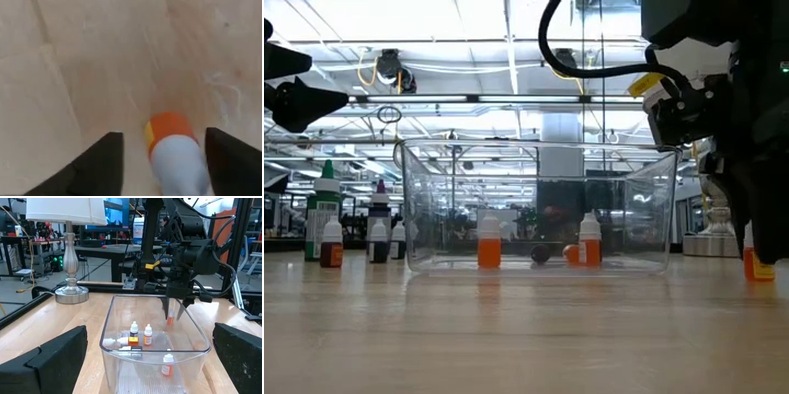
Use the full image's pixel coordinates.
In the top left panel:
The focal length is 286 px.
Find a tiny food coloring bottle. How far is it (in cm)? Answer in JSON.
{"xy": [176, 163], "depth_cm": 8.9}
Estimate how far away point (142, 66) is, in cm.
11.2
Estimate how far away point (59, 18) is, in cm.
10.5
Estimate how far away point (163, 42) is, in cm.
11.0
